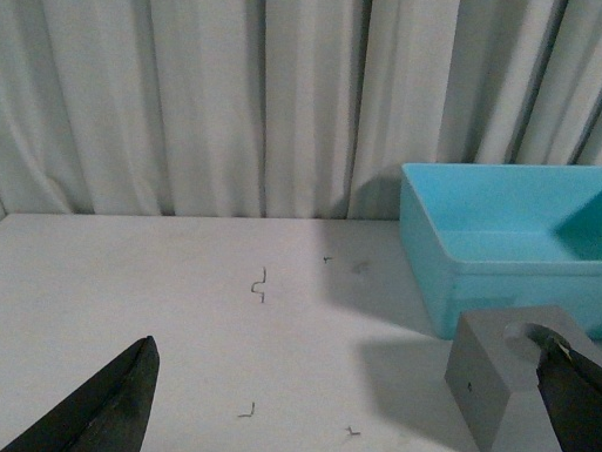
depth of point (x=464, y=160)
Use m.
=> 0.651 m
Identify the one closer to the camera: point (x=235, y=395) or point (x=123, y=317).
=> Point (x=235, y=395)
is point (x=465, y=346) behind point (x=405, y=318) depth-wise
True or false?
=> False
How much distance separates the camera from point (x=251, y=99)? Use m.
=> 0.599 m
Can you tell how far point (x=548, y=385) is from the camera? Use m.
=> 0.096 m
